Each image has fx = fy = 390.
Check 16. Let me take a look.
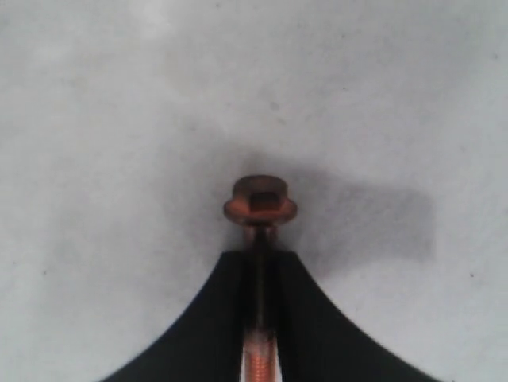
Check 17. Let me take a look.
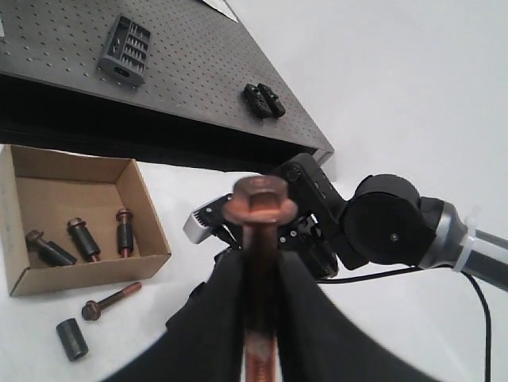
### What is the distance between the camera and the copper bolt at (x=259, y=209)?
10.6 centimetres

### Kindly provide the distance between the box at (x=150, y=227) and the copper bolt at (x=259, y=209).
38.9 centimetres

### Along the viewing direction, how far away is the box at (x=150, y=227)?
47.0 centimetres

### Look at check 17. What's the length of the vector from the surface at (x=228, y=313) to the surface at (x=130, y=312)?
38.3 centimetres

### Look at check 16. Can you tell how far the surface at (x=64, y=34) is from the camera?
10.7 centimetres

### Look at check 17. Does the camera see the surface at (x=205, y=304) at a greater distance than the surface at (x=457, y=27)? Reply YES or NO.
NO

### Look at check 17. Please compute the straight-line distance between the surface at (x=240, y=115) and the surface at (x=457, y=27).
47.1 centimetres

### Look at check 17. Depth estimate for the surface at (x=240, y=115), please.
79.2 centimetres

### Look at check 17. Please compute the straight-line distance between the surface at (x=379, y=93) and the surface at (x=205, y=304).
90.5 centimetres

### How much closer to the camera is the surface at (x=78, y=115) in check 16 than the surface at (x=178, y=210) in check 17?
46.4 centimetres

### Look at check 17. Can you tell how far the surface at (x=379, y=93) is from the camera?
91.1 centimetres

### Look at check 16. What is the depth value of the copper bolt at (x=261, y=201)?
10.1 centimetres

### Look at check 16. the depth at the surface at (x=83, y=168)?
11.6 centimetres

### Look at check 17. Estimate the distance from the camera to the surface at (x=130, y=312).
42.3 centimetres

